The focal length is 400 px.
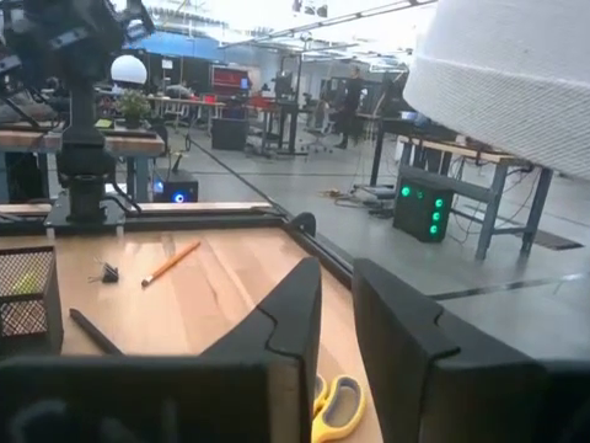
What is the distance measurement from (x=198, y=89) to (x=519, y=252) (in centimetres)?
397.0

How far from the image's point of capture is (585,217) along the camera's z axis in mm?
4659

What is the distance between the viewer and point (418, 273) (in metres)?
2.85

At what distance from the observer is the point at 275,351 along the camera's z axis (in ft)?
0.20

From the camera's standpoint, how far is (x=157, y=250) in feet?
2.19

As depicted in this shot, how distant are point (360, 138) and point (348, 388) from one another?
16.233 ft

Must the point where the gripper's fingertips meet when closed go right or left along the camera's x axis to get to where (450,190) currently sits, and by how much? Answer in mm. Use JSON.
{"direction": "right", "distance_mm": 1303}

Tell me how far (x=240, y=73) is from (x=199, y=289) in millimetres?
4909

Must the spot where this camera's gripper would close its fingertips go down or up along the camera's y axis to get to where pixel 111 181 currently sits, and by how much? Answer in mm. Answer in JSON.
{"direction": "up", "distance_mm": 89}

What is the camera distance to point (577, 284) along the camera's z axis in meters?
2.94

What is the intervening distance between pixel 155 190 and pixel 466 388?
282.7cm

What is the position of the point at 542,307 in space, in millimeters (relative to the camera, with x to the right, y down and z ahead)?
(1576, 544, 2536)

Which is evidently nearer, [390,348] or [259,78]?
[390,348]

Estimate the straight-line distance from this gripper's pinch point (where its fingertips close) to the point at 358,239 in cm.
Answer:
336.3

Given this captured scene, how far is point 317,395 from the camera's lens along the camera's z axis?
360mm

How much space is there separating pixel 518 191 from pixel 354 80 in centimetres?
229.3

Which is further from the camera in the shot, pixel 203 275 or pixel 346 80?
pixel 346 80

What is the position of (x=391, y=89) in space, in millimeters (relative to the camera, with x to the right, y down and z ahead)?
(1086, -1490, 4517)

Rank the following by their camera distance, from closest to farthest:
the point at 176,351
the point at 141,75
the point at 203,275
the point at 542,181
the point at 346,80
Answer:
the point at 176,351 < the point at 203,275 < the point at 141,75 < the point at 542,181 < the point at 346,80

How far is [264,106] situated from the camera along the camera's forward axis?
5.08m

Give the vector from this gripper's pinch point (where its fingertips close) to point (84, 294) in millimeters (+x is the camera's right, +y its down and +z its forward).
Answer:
(-278, 74, 398)

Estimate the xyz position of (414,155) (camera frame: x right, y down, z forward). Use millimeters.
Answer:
(1214, -667, 4070)

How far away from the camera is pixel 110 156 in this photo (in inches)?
27.02

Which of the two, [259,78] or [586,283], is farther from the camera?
[259,78]

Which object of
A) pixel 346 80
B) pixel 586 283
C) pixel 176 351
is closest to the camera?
pixel 176 351

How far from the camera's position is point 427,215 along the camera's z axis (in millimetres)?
3436

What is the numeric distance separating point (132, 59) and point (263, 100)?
9.277ft
